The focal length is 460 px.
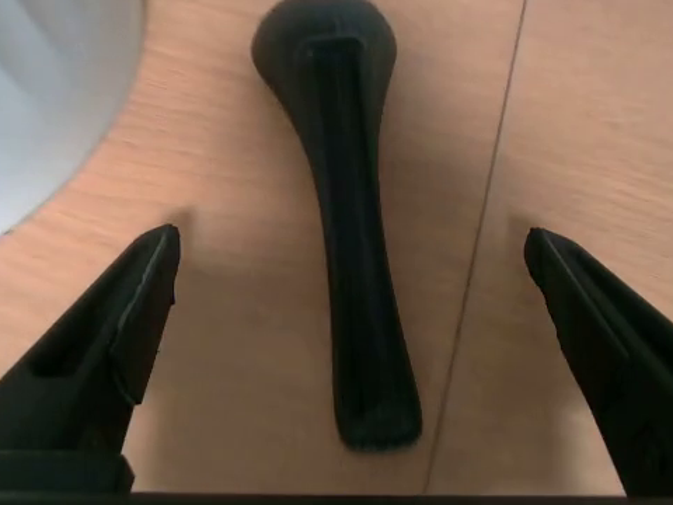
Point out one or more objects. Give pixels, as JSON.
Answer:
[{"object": "black utensil handle", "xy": [345, 211]}]

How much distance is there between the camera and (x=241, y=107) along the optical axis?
0.157 metres

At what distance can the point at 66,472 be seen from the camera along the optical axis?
0.197 feet

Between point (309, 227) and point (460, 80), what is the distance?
7.3 centimetres

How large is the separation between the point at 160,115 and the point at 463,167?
0.345ft

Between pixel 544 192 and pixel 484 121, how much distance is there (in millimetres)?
31

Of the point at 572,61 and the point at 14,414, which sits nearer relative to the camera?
the point at 14,414

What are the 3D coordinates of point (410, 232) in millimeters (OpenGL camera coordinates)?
(24, 7, -151)

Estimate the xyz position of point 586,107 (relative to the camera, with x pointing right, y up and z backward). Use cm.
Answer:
(8.5, 4.9, -15.7)

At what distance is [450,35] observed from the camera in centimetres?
16.1

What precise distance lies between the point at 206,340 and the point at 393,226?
0.070 meters

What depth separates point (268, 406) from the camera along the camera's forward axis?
141 mm

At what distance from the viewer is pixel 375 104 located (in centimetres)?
14.7

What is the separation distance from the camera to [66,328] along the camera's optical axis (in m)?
0.086

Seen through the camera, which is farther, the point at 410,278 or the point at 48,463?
the point at 410,278

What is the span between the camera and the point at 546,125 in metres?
0.156

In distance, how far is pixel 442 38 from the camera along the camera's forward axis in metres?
0.161
